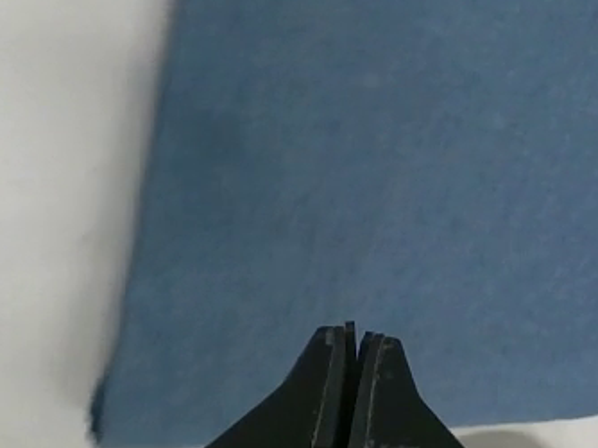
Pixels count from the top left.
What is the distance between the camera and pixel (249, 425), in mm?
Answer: 94 mm.
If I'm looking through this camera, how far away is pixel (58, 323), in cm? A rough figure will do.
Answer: 27 cm.
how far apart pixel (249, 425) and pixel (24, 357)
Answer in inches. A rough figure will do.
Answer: 8 in.
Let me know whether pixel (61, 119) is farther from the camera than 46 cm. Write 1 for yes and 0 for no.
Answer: 0
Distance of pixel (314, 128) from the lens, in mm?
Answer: 271 mm.
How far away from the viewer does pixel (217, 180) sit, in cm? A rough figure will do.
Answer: 27 cm.
